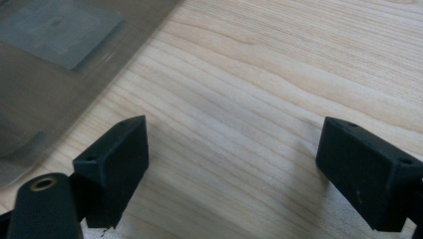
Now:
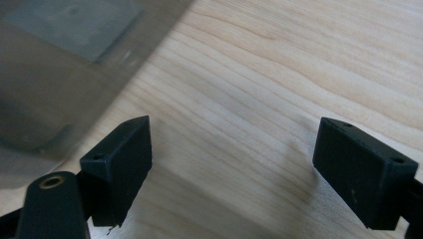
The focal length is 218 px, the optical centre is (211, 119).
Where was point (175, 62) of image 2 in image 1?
[153, 68]
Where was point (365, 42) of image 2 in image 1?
[344, 44]
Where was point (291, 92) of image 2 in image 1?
[271, 94]
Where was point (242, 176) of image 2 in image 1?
[220, 181]
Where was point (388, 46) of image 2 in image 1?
[367, 48]
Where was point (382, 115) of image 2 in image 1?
[364, 114]
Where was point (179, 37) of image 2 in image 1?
[158, 45]
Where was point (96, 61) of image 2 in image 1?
[74, 69]
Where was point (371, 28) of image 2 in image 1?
[349, 31]
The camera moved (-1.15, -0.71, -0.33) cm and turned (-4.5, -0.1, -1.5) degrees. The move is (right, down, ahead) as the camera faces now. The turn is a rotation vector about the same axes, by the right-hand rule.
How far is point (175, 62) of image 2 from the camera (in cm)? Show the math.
Same point in image 1: (153, 68)
Lens distortion: small
Corrected for the turn = (153, 68) rotated by (4.5, 0.1, 1.5) degrees = (154, 48)
Disparity in x = 154 - 175 = -21 px
Pixels from centre = 154 - 211 = -57 px
Depth = (focal length * move right - pixels from centre * move ahead) / disparity = (218 * (-1.15) - (-57) * (-0.33)) / (-21) = (-250.7 - 18.81) / (-21) = -269.51 / (-21) = 12.8 cm
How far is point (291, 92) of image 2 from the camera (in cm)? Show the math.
Same point in image 1: (271, 94)
Lens distortion: small
Corrected for the turn = (271, 94) rotated by (4.5, 0.1, 1.5) degrees = (273, 78)
Disparity in x = 273 - 291 = -18 px
Pixels from centre = 273 - 211 = 62 px
Depth = (focal length * move right - pixels from centre * move ahead) / disparity = (218 * (-1.15) - 62 * (-0.33)) / (-18) = (-250.7 - (-20.46)) / (-18) = -230.24 / (-18) = 12.8 cm
